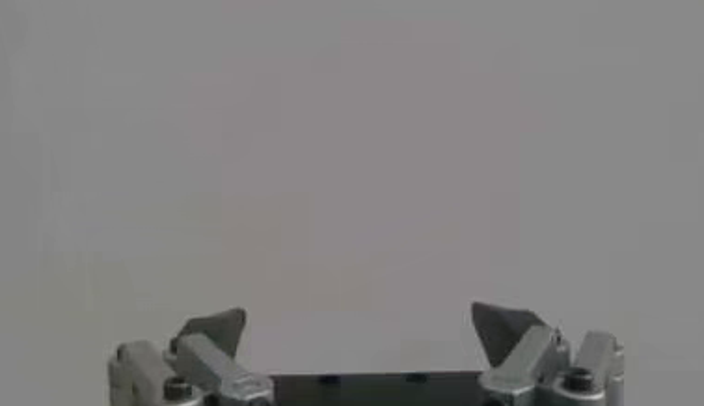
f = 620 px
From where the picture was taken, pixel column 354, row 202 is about 0.359 meters away.
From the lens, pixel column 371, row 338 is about 0.360 meters away.
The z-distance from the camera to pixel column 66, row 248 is 0.356 meters.
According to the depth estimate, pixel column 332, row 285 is 0.360 meters from the camera.
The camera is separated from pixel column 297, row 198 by 0.358 meters.
